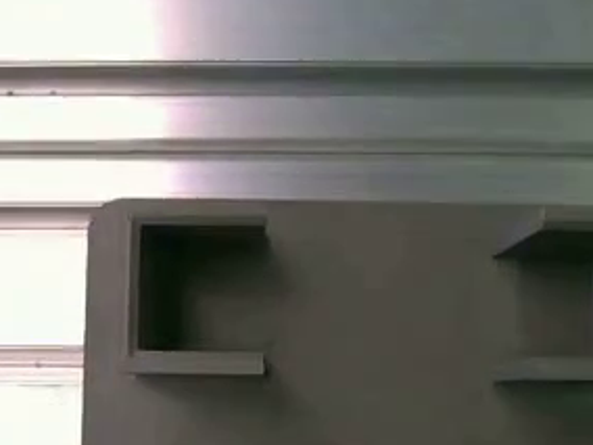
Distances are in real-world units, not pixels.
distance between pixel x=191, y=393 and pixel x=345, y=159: 0.078 m
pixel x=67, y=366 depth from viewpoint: 0.222 m
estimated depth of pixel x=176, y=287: 0.217 m
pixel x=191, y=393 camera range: 0.214 m
